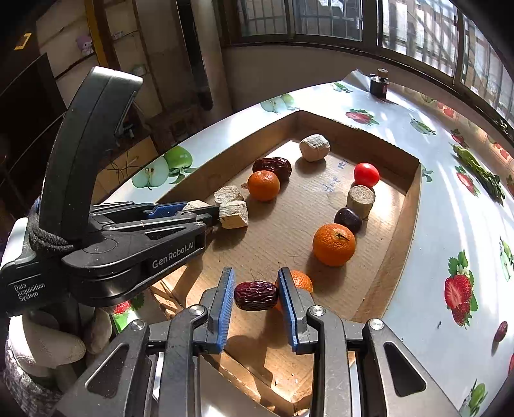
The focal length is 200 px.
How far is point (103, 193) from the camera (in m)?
1.27
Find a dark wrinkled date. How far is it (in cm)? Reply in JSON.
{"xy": [254, 296], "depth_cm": 10.9}
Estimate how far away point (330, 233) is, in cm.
14.4
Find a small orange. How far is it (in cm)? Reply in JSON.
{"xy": [334, 241], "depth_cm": 14.0}
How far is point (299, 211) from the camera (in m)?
0.20
